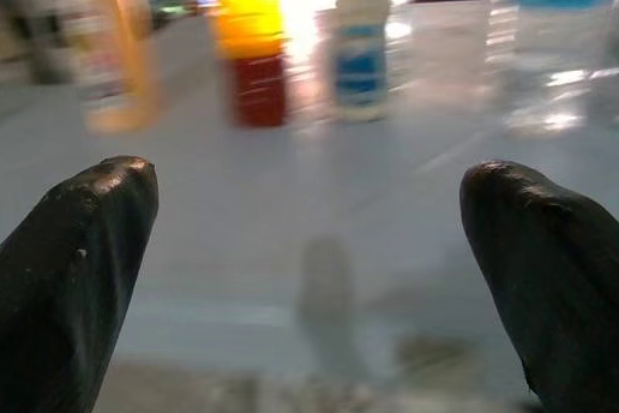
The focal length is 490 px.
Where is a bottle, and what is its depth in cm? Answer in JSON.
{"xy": [361, 15], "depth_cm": 37.4}
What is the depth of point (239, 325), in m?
0.236
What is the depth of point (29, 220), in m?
0.069
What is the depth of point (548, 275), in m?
0.070
